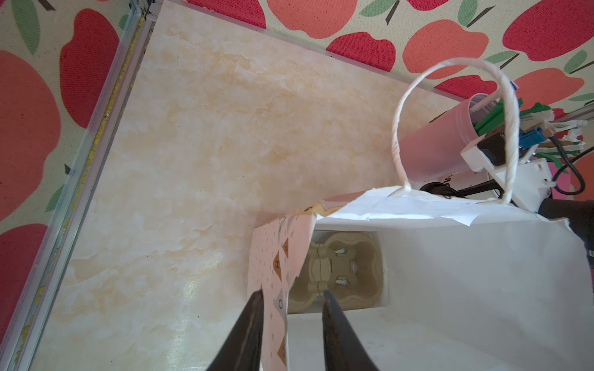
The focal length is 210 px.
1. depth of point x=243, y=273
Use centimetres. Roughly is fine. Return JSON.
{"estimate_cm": 33}
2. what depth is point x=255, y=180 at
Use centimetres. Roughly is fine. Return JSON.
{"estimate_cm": 37}
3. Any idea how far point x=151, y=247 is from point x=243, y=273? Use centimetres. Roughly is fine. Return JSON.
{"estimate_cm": 14}
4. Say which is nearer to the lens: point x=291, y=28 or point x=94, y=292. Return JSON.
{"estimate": "point x=94, y=292"}
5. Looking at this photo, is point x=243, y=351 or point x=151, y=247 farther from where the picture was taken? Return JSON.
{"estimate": "point x=151, y=247"}
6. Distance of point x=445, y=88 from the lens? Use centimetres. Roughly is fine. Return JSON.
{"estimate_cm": 60}
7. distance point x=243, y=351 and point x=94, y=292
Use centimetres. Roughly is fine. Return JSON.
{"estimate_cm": 34}
